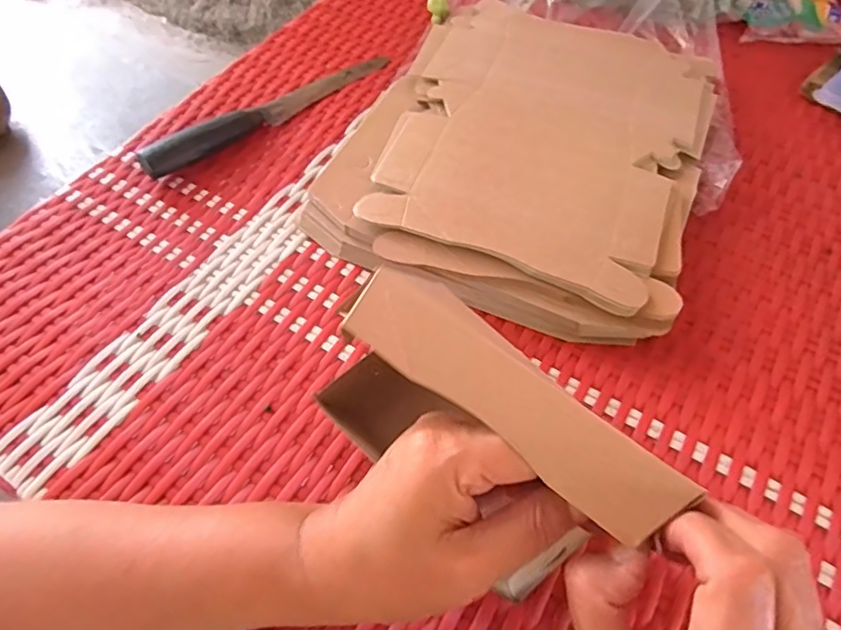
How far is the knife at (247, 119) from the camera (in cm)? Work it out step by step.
Opposite edges: (140, 167), (387, 57)
Actual span across the line of sight ≈ 23.6 cm
Apparent span = √((387 − 140)² + (167 − 57)²) = 270 px
Focal length ≈ 590 px
Distance = focal length × actual span ÷ apparent span = 590 × 23.6 ÷ 270 = 51.6 cm
